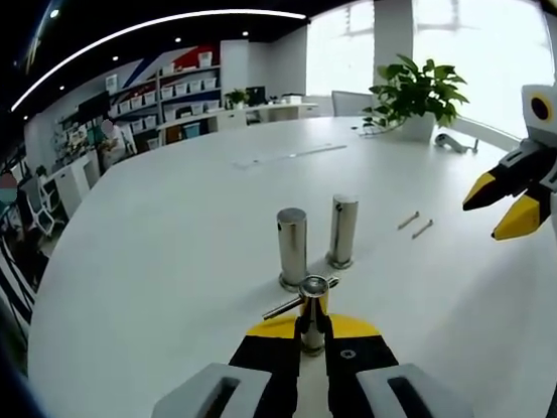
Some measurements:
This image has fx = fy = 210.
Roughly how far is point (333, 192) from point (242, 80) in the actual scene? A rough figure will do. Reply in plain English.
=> As the crow flies, point (333, 192) to point (242, 80) is 558cm.
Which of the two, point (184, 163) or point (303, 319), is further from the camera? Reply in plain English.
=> Of point (184, 163) and point (303, 319), the one sitting further away is point (184, 163).
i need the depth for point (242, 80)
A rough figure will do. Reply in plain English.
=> Seen from the camera, point (242, 80) lies at a depth of 470cm.
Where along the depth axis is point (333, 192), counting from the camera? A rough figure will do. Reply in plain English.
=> From the viewpoint of this photo, point (333, 192) is 30cm away.
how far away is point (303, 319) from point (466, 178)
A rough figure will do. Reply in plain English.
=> Measured point to point, point (466, 178) and point (303, 319) are 51cm apart.
